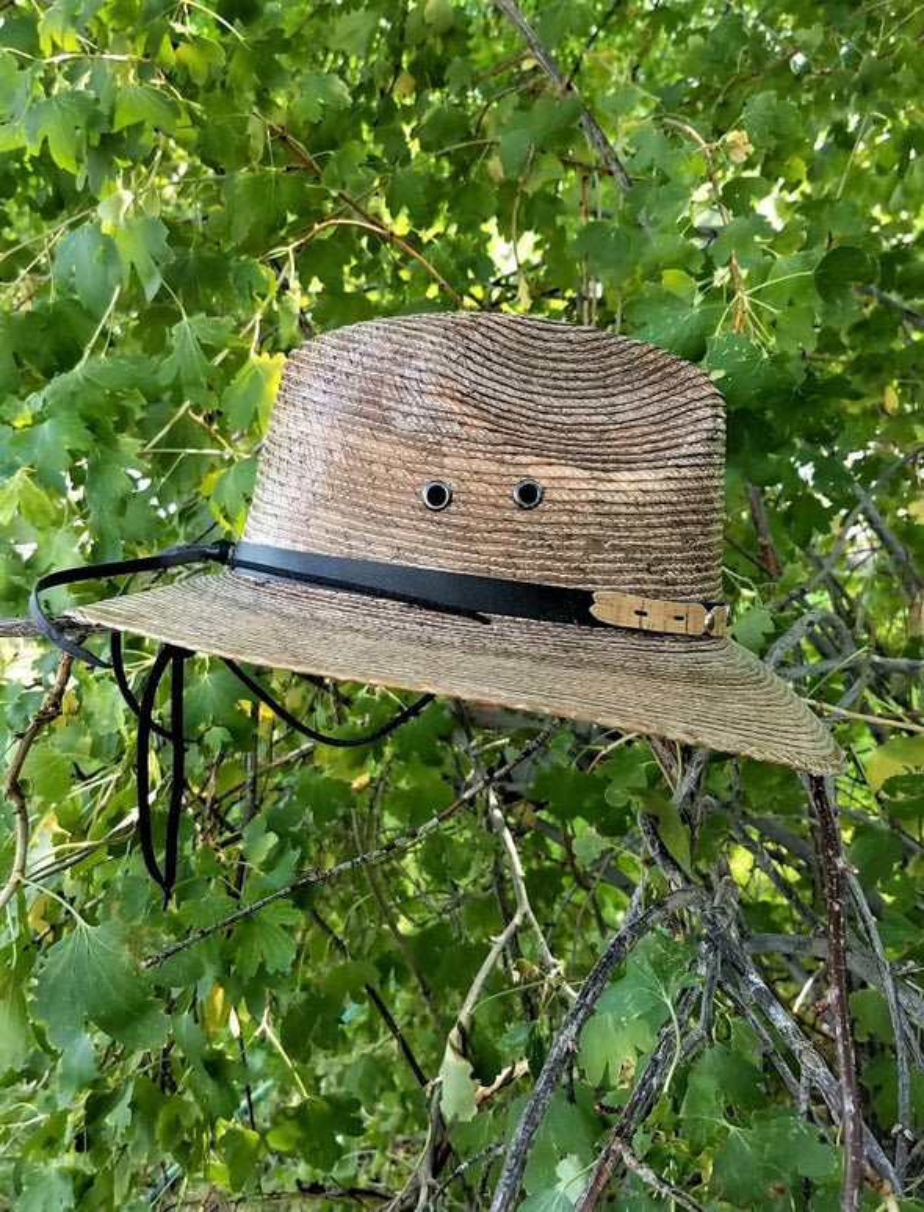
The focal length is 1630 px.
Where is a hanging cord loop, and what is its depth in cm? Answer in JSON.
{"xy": [179, 766], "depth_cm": 71.5}
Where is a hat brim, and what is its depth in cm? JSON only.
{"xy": [490, 660], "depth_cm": 62.4}
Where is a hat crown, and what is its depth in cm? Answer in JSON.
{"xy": [498, 440], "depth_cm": 67.4}
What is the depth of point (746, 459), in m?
0.875
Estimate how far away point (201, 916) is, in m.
0.731
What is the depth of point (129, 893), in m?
0.756
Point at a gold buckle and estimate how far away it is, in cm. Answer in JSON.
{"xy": [660, 614], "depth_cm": 68.1}
